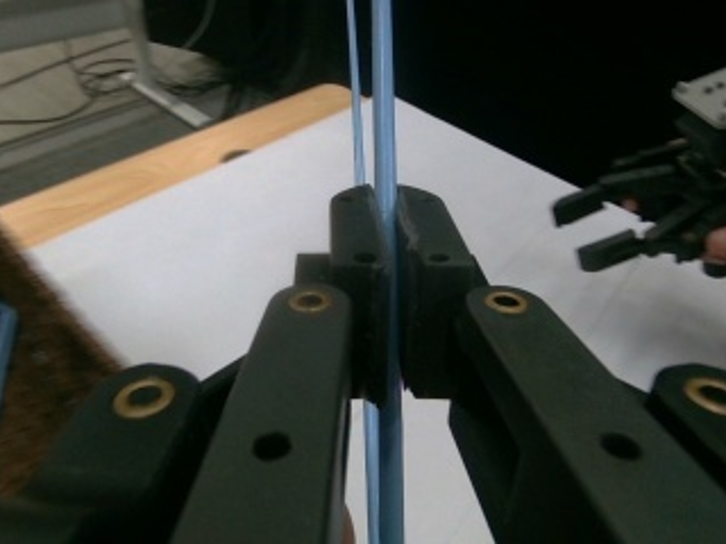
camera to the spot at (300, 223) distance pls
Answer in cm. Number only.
47.8
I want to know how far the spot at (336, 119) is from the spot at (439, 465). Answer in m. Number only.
0.459
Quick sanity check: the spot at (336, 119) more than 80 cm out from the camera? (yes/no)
No
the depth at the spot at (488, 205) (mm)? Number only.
542
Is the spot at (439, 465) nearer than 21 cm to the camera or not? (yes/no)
No
